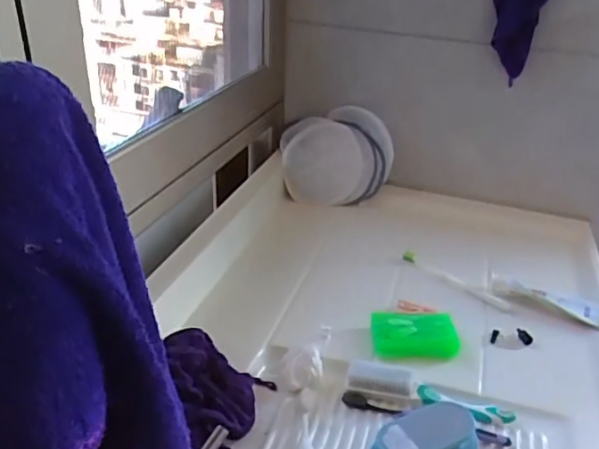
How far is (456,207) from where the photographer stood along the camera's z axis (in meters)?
1.038

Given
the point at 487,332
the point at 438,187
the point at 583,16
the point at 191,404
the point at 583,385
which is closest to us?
the point at 191,404

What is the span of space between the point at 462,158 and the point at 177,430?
0.924 m

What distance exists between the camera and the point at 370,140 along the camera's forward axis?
1050 mm

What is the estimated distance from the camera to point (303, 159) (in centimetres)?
102.6

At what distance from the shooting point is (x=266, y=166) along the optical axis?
1.031 metres

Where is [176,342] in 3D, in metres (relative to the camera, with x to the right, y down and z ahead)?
(-0.136, 0.131, 0.626)

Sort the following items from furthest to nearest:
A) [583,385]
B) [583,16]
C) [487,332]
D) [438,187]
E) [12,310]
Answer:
[438,187], [583,16], [487,332], [583,385], [12,310]

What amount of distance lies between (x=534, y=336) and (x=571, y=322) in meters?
0.073

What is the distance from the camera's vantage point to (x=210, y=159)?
3.000 feet

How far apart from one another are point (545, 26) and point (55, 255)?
37.66 inches

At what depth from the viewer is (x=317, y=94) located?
4.252ft

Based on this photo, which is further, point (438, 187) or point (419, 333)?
point (438, 187)

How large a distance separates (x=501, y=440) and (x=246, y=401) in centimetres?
27.2

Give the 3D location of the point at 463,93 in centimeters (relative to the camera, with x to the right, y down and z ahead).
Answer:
(28.8, -22.9, 97.4)

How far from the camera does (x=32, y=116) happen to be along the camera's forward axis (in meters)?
0.187

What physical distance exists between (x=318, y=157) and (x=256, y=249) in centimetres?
21.6

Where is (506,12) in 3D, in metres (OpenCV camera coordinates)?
(0.342, -0.351, 0.918)

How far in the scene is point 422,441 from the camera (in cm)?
52.3

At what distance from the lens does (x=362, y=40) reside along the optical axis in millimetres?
1068

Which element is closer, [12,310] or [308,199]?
[12,310]

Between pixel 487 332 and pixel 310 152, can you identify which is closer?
pixel 487 332

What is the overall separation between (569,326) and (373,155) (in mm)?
459
